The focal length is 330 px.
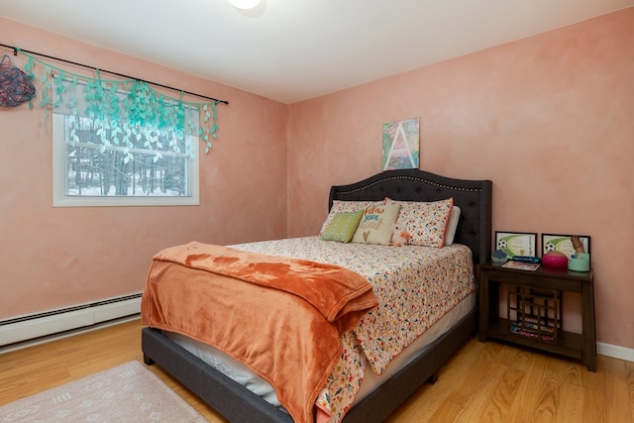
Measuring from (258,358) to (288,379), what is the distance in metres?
0.18

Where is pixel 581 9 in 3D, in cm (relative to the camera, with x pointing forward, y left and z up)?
(216, -175, 134)

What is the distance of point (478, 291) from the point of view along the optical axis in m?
2.69

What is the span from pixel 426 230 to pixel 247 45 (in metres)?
2.08

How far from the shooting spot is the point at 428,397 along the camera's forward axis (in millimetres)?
1762

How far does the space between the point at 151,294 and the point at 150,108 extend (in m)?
1.76

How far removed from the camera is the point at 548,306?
7.54 ft

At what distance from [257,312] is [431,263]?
3.86 feet

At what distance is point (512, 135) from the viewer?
8.51 ft

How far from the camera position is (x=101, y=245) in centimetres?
277

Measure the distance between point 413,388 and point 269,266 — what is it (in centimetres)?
96

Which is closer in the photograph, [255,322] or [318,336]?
[318,336]

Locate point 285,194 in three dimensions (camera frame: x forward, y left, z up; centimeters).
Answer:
(432, 41, 22)

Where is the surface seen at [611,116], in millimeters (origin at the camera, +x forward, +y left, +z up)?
(2211, -1992, 643)

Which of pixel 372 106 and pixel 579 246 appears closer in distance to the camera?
pixel 579 246

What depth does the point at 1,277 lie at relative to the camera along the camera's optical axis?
2.32 meters

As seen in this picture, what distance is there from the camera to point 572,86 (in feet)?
7.70

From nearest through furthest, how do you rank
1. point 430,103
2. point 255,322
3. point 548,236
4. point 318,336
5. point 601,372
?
point 318,336
point 255,322
point 601,372
point 548,236
point 430,103

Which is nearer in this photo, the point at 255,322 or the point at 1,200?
the point at 255,322

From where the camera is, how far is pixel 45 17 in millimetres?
2281

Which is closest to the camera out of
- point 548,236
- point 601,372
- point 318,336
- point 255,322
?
point 318,336

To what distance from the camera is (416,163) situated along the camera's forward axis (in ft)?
10.3

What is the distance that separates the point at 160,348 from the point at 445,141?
273 centimetres
